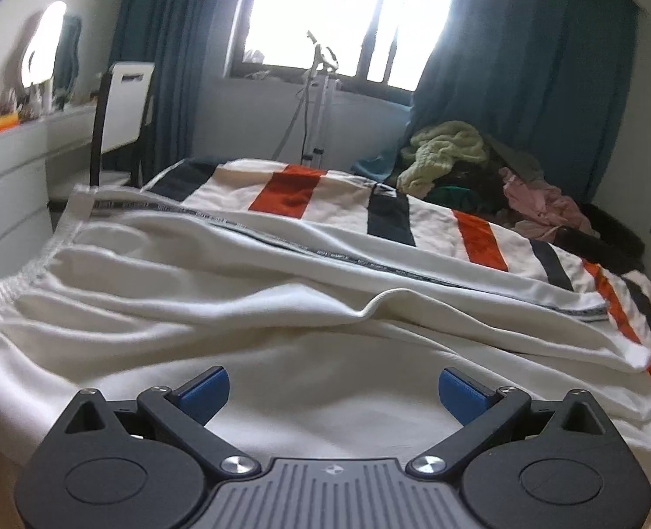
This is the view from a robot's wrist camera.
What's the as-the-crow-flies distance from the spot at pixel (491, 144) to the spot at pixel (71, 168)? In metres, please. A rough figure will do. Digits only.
2.01
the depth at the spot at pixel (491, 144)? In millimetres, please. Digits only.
1461
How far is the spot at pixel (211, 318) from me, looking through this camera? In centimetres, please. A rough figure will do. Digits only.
25
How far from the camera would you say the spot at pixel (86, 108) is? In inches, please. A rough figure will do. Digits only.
38
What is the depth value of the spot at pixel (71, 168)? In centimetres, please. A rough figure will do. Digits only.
108
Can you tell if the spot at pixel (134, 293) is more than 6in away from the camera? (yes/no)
yes
